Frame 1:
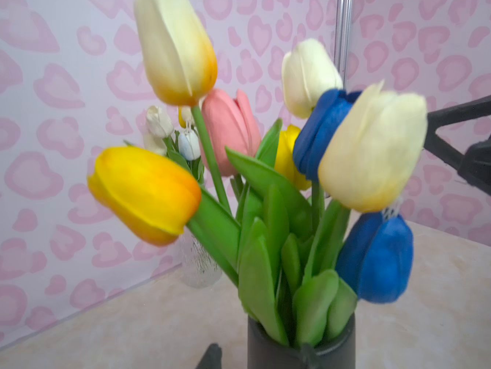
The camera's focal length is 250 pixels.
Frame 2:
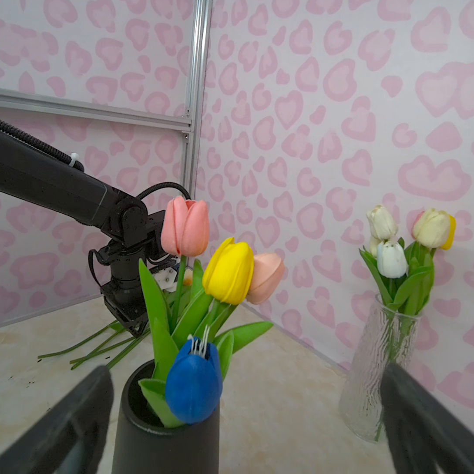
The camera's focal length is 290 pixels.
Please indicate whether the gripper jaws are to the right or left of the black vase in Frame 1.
Left
